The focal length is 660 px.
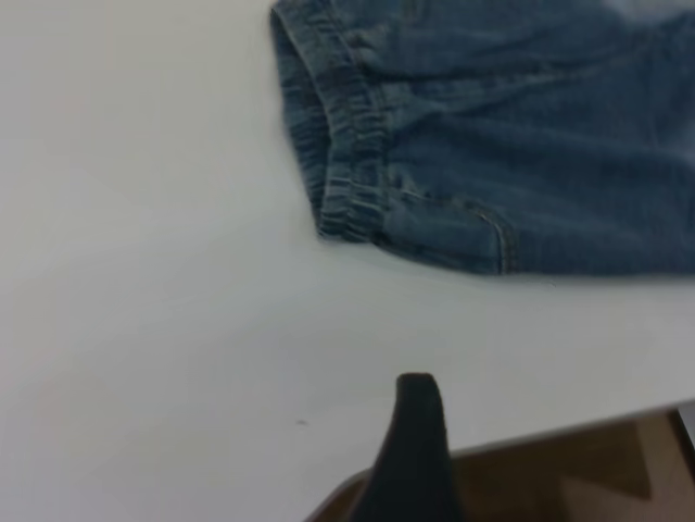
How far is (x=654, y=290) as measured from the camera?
0.44 metres

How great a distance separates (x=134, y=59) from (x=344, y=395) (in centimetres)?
34.3

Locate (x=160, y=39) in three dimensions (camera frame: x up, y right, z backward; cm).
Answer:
(19.5, -16.5, -57.0)

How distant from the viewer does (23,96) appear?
53.5 centimetres

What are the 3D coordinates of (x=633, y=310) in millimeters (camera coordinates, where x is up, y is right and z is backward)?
(-27, 180, -434)

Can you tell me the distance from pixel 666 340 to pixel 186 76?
0.41 m

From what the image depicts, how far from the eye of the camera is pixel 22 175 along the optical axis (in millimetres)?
498

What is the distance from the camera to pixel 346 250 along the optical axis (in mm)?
465

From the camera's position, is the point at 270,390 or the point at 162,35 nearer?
the point at 270,390

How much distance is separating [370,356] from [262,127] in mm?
213

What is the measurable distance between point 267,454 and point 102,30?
39.9 centimetres

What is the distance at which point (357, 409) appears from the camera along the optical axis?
1.312 feet

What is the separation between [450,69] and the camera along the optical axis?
49.2 cm

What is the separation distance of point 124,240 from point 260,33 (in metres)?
0.23

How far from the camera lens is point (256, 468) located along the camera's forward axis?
1.251 feet

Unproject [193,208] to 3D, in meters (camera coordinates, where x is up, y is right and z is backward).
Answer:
(0.044, -0.117, -0.485)

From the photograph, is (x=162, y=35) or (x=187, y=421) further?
(x=162, y=35)

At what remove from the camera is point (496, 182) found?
0.47 m

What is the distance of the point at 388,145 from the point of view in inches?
18.52

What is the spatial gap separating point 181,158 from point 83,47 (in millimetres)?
150
